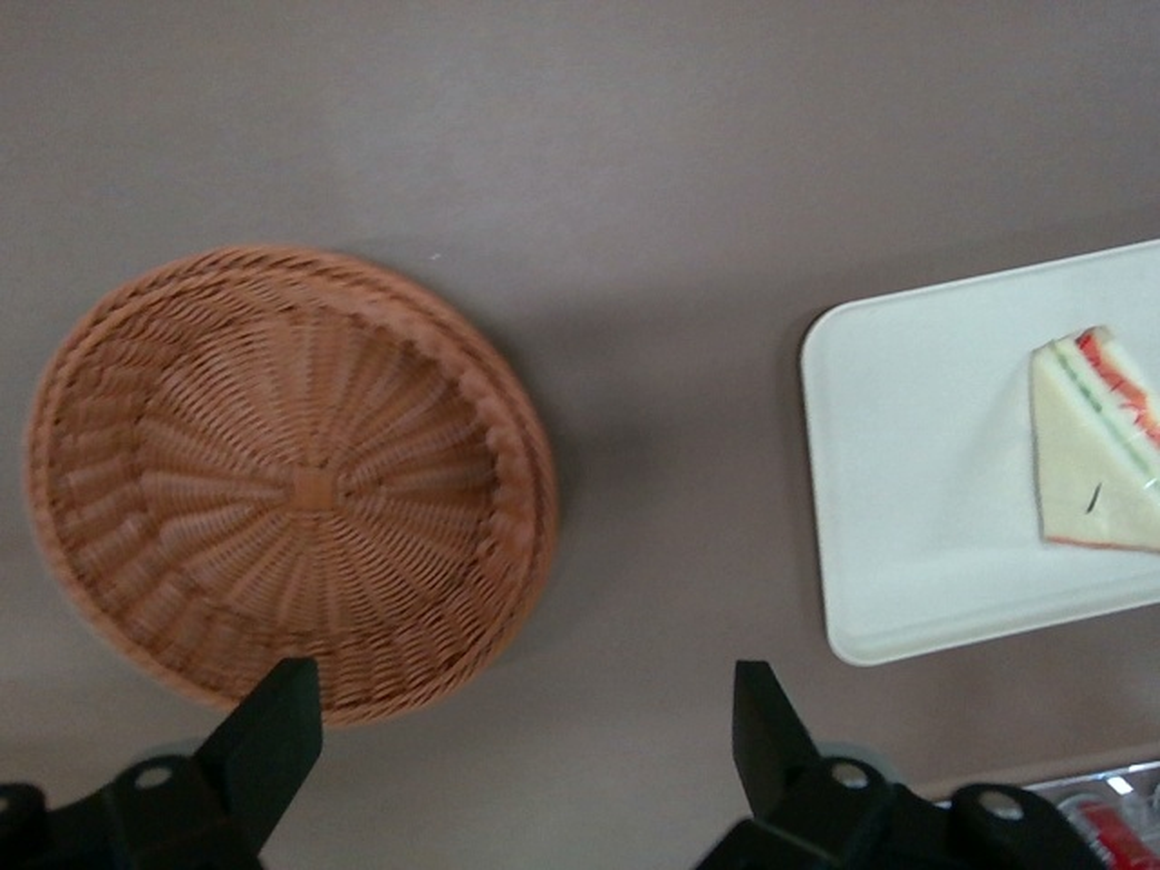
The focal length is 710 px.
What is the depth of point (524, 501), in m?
0.410
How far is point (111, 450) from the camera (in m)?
0.407
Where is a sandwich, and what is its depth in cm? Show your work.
Pixel: (1095, 444)
Edge pixels: (1094, 327), (1094, 546)
Apparent size = 546 - 327 = 219 px
Physical size ≈ 14.1 cm
Distance from the camera = focal length * physical size / apparent size = 710 * 14.1 / 219 = 45.7 cm
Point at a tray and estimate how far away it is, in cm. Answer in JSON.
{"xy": [925, 472], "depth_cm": 47.8}
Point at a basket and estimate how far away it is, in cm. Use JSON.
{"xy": [292, 483], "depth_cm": 43.3}
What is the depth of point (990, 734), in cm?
55.1
